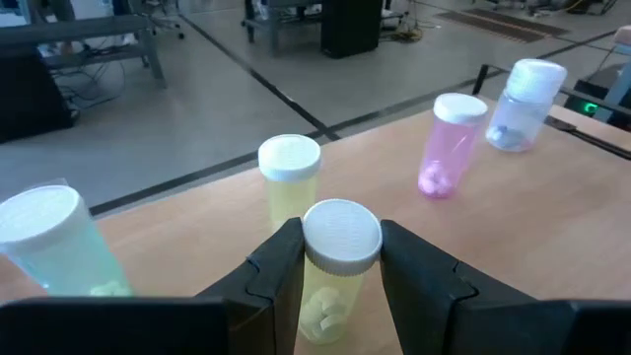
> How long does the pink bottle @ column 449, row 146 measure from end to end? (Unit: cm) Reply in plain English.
It's 6.4cm long.
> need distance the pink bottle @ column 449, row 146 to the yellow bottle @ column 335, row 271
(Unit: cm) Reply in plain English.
Around 11.8cm.
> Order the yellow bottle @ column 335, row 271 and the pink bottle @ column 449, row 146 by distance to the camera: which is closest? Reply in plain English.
That would be the yellow bottle.
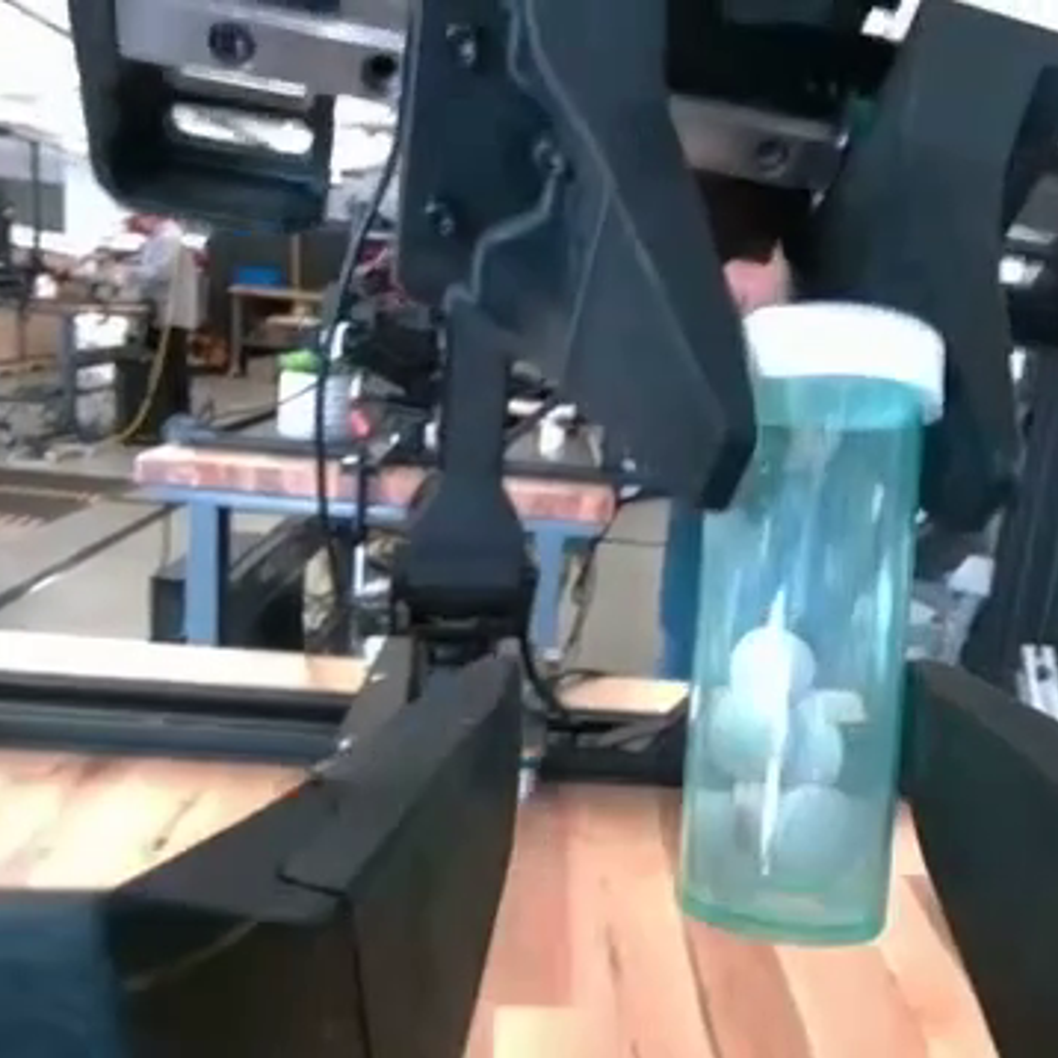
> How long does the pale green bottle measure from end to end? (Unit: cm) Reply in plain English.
It's 6.7cm long.
